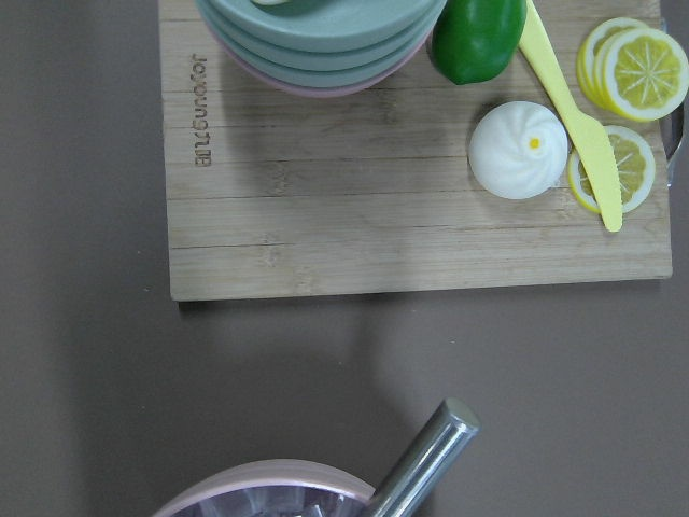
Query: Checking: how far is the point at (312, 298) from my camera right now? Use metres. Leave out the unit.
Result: 0.333
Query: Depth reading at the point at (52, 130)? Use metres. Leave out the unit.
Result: 0.325
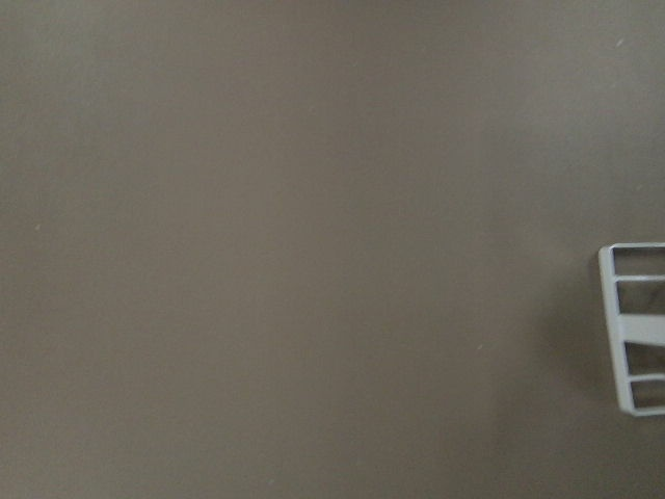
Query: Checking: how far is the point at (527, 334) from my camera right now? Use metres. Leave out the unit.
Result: 0.387
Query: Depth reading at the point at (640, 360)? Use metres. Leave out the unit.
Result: 0.390
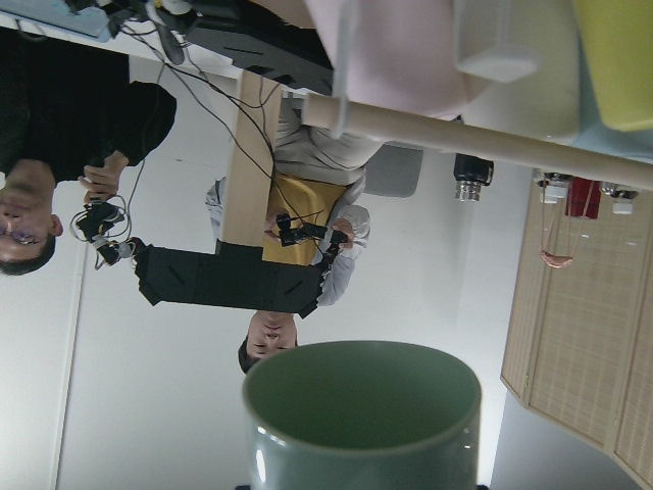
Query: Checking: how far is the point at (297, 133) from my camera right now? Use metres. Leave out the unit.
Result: 1.615
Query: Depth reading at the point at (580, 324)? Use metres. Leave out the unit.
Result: 1.869
